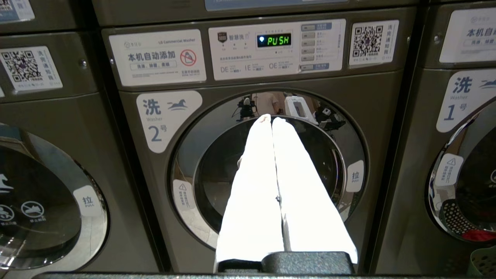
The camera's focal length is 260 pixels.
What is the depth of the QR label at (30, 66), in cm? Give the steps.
Actual size ≈ 8.8 cm
Edge pixels: (29, 47), (32, 89)
Size in pixels = √((32 - 29)² + (89 - 47)²) = 42 px
Depth = focal length × actual size / size in pixels = 260 × 8.8 / 42 = 54.5 cm
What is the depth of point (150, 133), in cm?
60.6
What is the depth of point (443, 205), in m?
0.730
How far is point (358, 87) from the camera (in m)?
0.590
